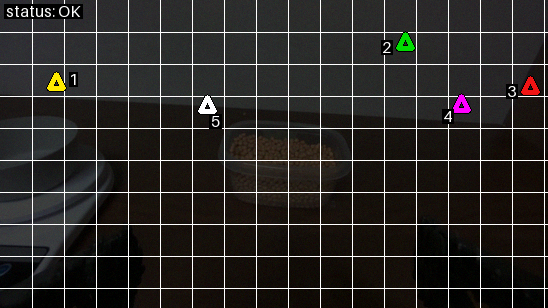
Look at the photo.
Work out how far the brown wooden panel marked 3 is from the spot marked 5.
70.2 centimeters
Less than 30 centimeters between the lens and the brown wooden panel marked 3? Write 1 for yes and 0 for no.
0
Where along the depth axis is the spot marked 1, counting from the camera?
57.4 centimeters
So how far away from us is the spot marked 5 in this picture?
61.2 centimeters
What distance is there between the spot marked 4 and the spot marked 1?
88.8 centimeters
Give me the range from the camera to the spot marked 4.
63.0 centimeters
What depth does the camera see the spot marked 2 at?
55.9 centimeters
